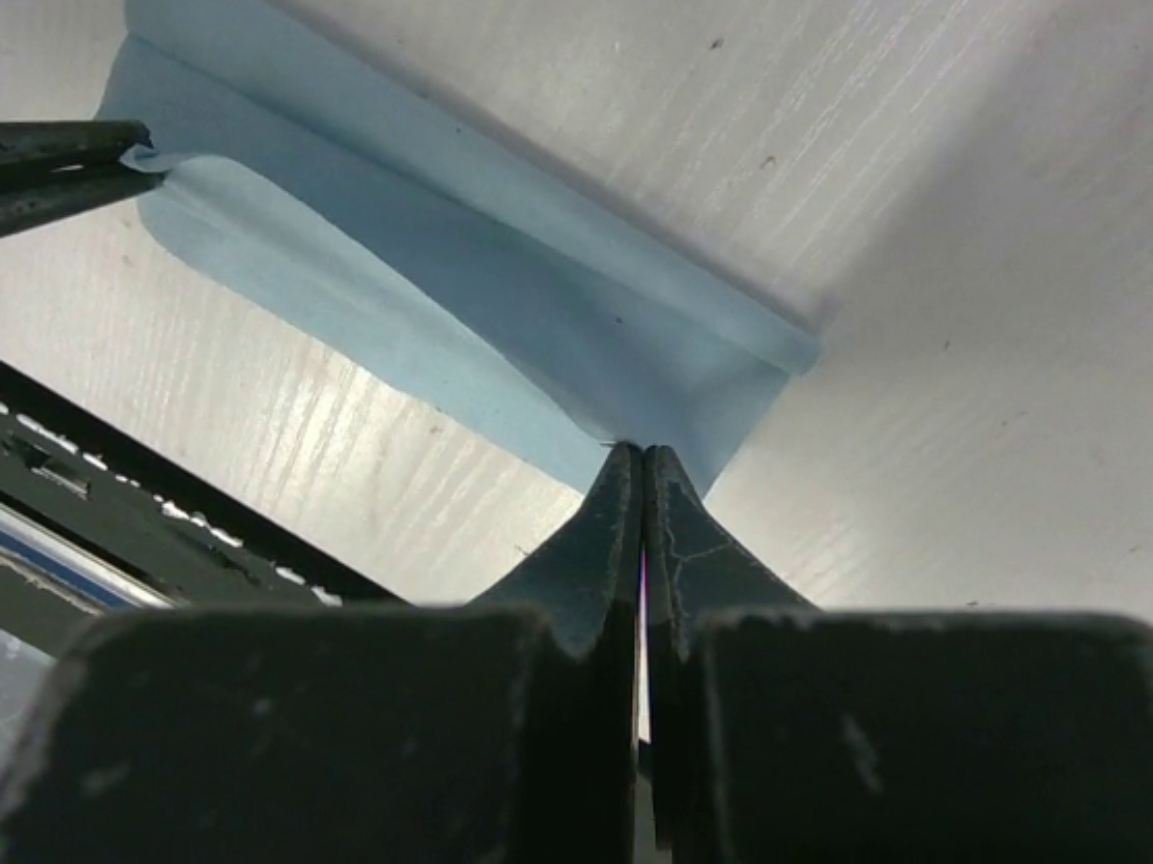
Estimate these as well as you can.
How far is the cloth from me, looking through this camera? 15.7 centimeters
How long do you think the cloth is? 14.2 centimeters
